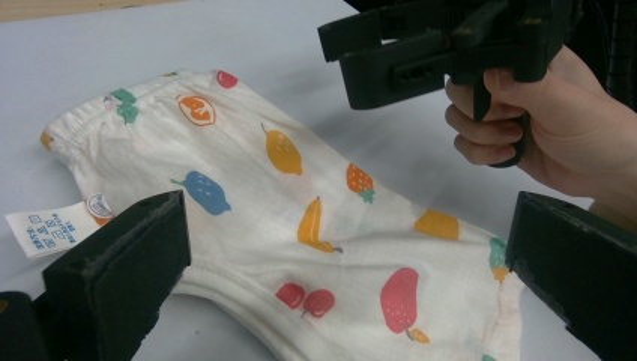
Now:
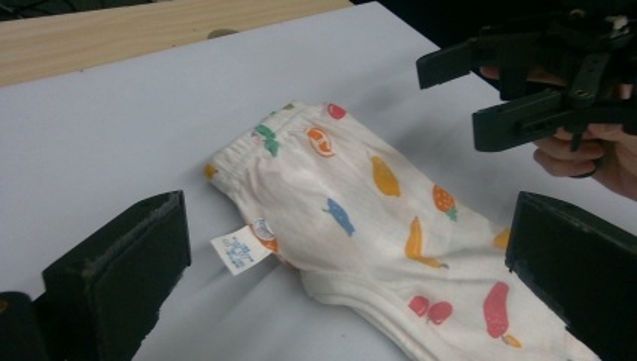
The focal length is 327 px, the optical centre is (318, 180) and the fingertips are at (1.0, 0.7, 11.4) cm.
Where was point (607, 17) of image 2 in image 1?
out of view
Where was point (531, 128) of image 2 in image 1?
[405, 74]
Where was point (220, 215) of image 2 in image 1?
[60, 192]
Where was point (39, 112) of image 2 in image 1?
out of view
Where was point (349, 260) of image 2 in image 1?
[195, 240]
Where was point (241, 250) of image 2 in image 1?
[59, 229]
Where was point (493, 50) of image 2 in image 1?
[404, 18]
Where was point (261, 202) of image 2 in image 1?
[102, 174]
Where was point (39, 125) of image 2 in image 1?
out of view
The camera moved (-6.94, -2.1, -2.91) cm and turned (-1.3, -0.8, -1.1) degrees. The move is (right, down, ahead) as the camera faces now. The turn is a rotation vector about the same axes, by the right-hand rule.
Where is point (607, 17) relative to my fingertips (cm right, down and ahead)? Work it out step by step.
In image 1: out of view, so can't triangulate
Depth ≈ 18.6 cm
Right of the camera = (x - centre x) · depth / focal length = (607 - 318) · 18.6 / 327 = 16.4 cm
Down from the camera = (y - centre y) · depth / focal length = (17 - 180) · 18.6 / 327 = -9.3 cm
From the fingertips = (right, down, depth) - fingertips = (16.4, -9.3, 18.6) - (1.0, 0.7, 11.4) = (15.4, -10.0, 7.2) cm
Would closing now pinch that exact spot? no
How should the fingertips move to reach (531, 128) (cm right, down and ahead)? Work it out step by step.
In image 1: (405, 74)
Lens distortion: small
With the camera's turn undone = (405, 74) rotated by (1.3, 0.8, 1.1) degrees = (413, 67)
Disparity in x = 413 - 531 = -118 px
Pixels from centre = 413 - 318 = 95 px
Depth = (focal length · move right - pixels from centre · move ahead) / disparity = (327 · (-6.94) - 95 · (-2.91)) / (-118) = (-2269.38 - (-276.45)) / (-118) = -1992.93 / (-118) = 16.9 cm
Right of the camera = (x - centre x) · depth / focal length = (531 - 318) · 16.9 / 327 = 11.0 cm
Down from the camera = (y - centre y) · depth / focal length = (128 - 180) · 16.9 / 327 = -2.7 cm
From the fingertips = (right, down, depth) - fingertips = (11.0, -2.7, 16.9) - (1.0, 0.7, 11.4) = (10.0, -3.4, 5.5) cm
Would closing now pinch that exact spot? no
